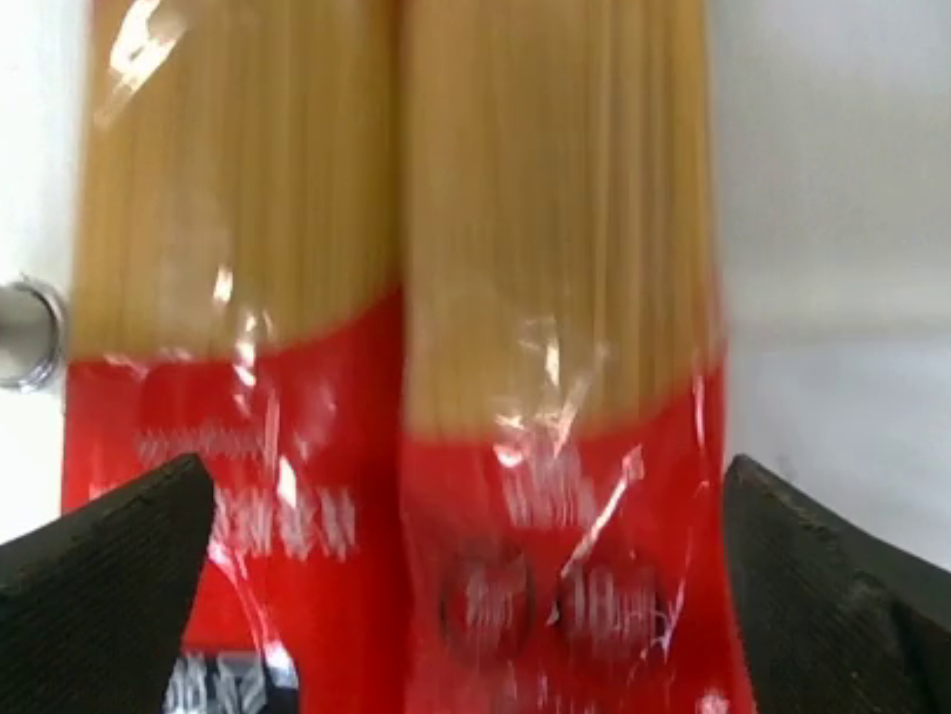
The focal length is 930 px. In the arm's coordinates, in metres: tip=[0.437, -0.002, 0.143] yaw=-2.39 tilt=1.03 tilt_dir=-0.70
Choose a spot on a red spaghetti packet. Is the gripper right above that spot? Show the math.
Red spaghetti packet: at (569, 569)
Going straight down, the gripper lands at: (503, 474)
Gap right in the picture ≈ 0.014 m
Gap up in the picture ≈ -0.019 m
Picture right, in the arm's axes = (cos(yaw), sin(yaw)) = (cos(-2.39), sin(-2.39)) = (-0.731, -0.683)
Picture up, in the arm's axes = (-sin(yaw), cos(yaw)) = (0.683, -0.731)
Move = gap right * picture right + gap up * picture up = 0.014 * (-0.731, -0.683) + (-0.019) * (0.683, -0.731) = (-0.023, 0.004) m
Target = tip + move = (0.437, -0.002) + (-0.023, 0.004) = (0.414, 0.002) m
Length of the move = sqrt((-0.023)^2 + 0.004^2) = 0.023 m
Lined up (within 0.02 m)? 0.023 >= 0.02, so no
